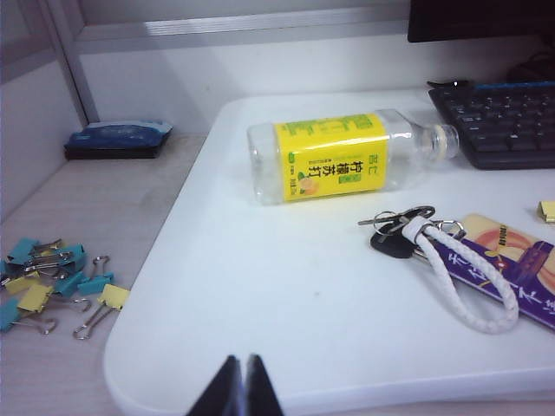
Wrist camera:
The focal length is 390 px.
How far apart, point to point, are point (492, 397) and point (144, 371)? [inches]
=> ~7.0 inches.
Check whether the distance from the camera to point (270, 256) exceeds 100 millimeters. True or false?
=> True.
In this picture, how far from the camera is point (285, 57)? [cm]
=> ~55.1 centimeters.
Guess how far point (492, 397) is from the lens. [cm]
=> ~20.1 centimeters.
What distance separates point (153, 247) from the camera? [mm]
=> ~292 millimeters.
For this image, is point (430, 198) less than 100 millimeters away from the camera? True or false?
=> False.
